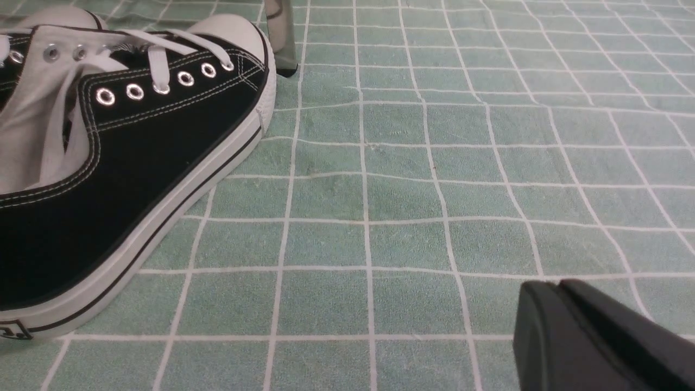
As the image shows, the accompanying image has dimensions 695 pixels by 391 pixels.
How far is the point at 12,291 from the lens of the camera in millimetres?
210

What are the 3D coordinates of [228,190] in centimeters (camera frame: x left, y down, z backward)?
(8.3, -0.9, -31.8)

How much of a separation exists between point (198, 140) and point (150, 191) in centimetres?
4.8

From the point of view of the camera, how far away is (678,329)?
25.5cm

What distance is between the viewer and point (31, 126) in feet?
0.844

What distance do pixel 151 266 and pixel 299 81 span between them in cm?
21.9

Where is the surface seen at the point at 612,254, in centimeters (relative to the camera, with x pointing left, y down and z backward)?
(-15.0, 3.0, -29.1)

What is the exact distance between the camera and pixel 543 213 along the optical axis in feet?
1.032

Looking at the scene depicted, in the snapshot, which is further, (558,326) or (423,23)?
(423,23)

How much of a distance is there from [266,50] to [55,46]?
15.2 centimetres

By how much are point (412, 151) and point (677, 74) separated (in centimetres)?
29.2

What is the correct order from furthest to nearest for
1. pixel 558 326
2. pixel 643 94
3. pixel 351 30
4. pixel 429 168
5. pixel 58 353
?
pixel 351 30 > pixel 643 94 > pixel 429 168 > pixel 58 353 > pixel 558 326

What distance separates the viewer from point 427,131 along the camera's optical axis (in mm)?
377

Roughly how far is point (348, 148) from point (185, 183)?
118 millimetres

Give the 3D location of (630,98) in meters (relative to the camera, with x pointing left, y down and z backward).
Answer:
(-0.233, -0.091, -0.424)

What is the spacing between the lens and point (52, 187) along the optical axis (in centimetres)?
21.7

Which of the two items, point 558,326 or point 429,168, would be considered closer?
point 558,326

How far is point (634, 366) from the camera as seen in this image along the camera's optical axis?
0.078 metres

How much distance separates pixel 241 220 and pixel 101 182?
82mm

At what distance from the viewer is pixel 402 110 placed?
39.7 centimetres

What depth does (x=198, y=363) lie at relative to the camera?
9.04 inches

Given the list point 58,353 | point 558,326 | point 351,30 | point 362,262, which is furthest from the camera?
point 351,30

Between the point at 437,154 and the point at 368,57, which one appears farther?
the point at 368,57
